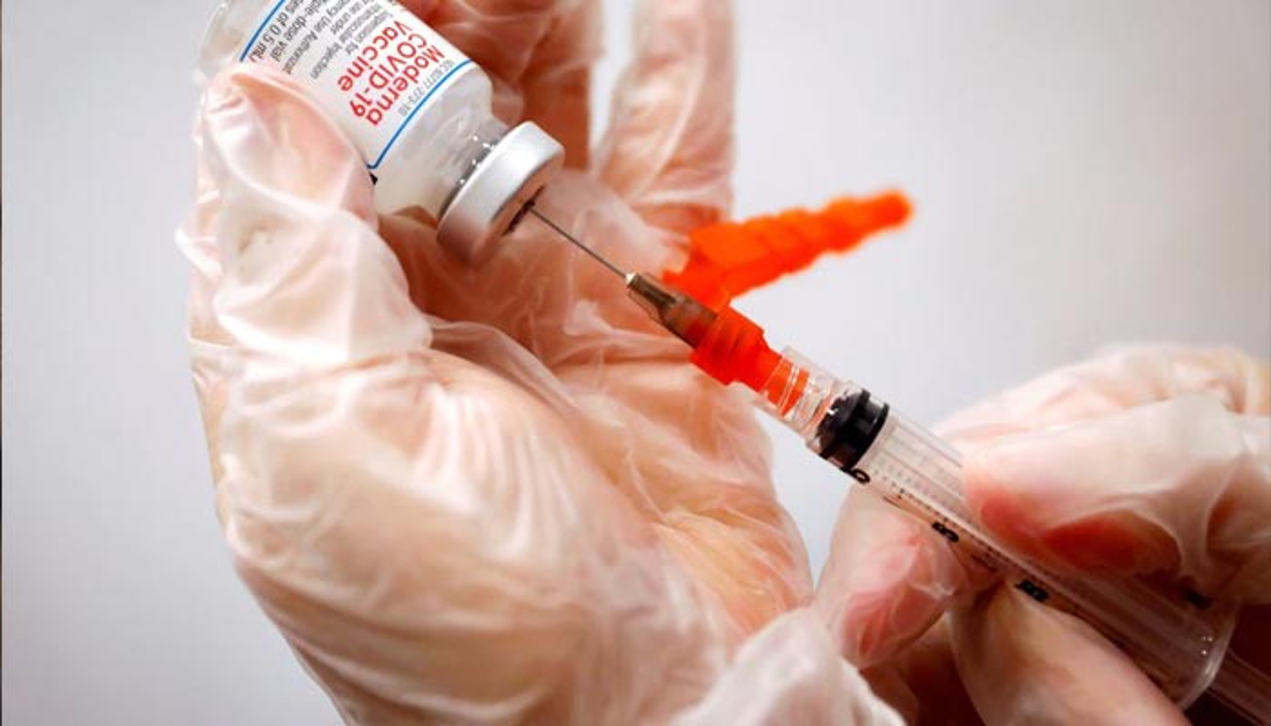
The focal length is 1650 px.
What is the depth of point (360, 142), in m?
0.207
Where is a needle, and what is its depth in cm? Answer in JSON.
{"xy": [580, 244], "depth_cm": 22.6}
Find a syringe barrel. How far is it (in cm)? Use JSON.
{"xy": [939, 503], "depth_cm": 22.1}
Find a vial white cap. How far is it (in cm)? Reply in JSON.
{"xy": [498, 191], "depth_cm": 20.9}
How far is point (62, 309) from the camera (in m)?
0.295
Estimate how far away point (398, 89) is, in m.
0.205
